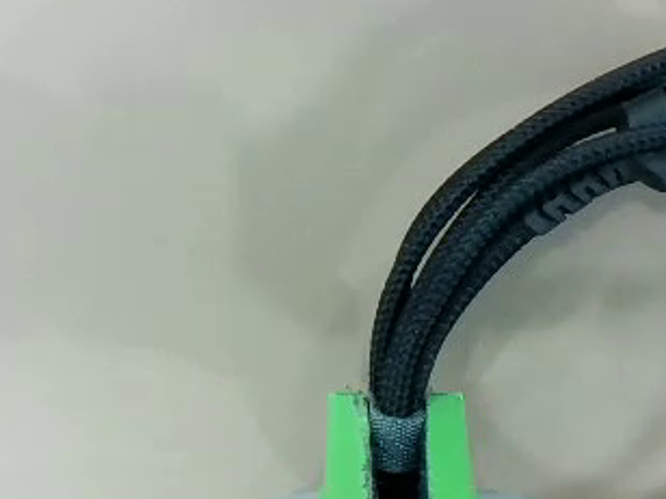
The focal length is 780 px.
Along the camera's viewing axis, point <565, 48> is 15.5 centimetres out.
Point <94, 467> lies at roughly 17.0 centimetres from the camera.
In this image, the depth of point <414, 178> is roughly 16.0 centimetres.
